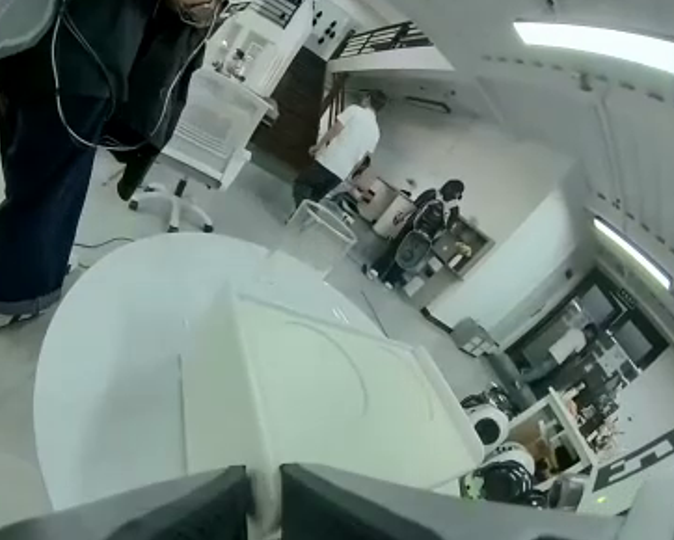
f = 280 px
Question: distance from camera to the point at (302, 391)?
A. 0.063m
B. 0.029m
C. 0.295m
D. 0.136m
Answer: D

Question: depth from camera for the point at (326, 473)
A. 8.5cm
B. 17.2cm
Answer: A

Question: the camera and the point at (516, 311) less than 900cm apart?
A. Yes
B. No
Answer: A

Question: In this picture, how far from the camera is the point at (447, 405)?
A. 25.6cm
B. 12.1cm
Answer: A

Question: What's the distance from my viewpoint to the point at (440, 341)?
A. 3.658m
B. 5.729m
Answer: A

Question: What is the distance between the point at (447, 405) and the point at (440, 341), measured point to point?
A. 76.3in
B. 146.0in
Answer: B

